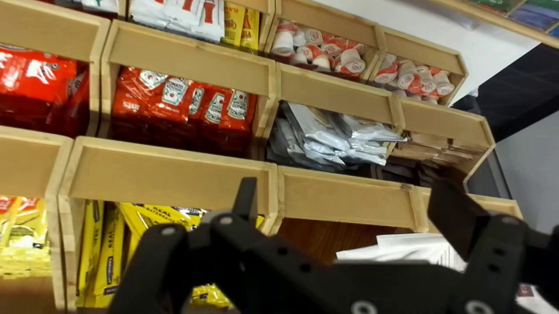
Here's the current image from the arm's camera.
1. So which is further, the spot at [539, 137] or the spot at [410, 256]? Answer in a sentence.
As for the spot at [539, 137] and the spot at [410, 256], the farther away is the spot at [539, 137].
2. How far does the spot at [328, 250] lie from the point of view of this shot? Answer in a sentence.
Looking through the camera, the spot at [328, 250] is about 14.3 in away.
3. Length of the straight line joining the spot at [539, 137] and the spot at [305, 121]? Answer in a sentence.
The distance from the spot at [539, 137] to the spot at [305, 121] is 85.0 in.
4. Distance, the spot at [410, 256] to the spot at [293, 116]? Answer in a sentence.
Measured point to point, the spot at [410, 256] and the spot at [293, 116] are 7.4 in apart.
5. So how far away from us is the spot at [251, 90] in this picture? Answer in a sentence.
The spot at [251, 90] is at a depth of 13.2 in.
6. Camera distance of the spot at [293, 116]? Answer in a sentence.
The spot at [293, 116] sits 13.9 in from the camera.
7. how far is the spot at [132, 107] from the spot at [328, 250] in real life
Answer in a sentence.
The segment joining the spot at [328, 250] and the spot at [132, 107] has a length of 10.3 in.
